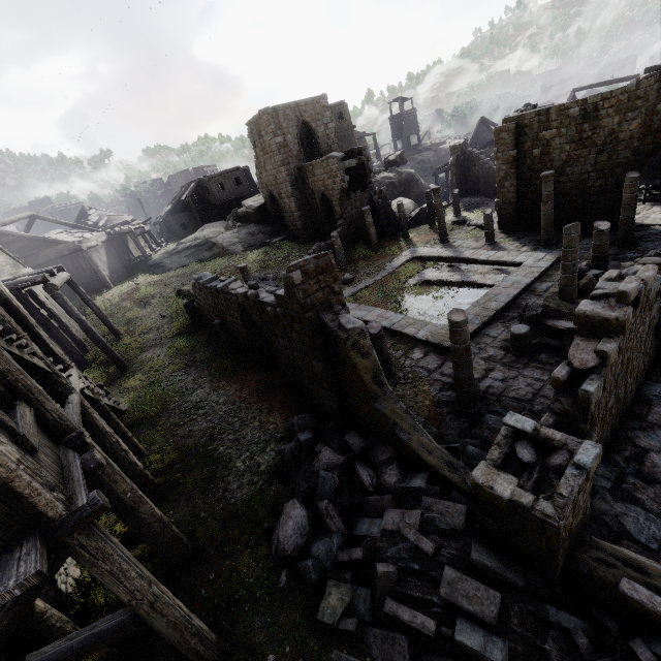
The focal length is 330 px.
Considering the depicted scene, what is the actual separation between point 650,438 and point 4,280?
25.3m

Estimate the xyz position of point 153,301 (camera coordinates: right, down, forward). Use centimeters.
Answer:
(-1316, -219, 2456)

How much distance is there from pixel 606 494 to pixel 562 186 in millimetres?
19095

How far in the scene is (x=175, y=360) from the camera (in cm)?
1753

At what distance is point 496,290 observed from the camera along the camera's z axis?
15.4m

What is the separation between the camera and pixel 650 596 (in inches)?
184

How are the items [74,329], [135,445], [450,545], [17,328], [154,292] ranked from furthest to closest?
[154,292] → [74,329] → [135,445] → [17,328] → [450,545]

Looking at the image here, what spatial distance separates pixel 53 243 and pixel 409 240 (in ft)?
91.5

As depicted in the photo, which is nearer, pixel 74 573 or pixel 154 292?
pixel 74 573

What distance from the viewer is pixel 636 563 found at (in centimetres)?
517

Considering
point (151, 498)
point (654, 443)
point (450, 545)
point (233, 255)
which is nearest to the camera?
point (450, 545)

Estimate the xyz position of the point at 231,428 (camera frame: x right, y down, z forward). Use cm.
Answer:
(-350, 347, 1174)

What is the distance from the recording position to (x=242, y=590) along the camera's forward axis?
695cm

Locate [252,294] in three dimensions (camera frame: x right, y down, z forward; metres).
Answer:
(-2.51, -1.15, 10.65)

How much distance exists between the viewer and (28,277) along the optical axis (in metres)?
14.9

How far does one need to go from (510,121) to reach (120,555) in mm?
25877

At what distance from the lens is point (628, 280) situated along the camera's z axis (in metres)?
6.11

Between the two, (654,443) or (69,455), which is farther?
(654,443)

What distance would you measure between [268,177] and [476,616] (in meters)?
32.0

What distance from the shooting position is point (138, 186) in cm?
7494

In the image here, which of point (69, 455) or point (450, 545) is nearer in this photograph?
point (69, 455)

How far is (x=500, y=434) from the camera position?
598cm

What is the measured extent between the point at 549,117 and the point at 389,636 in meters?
24.2
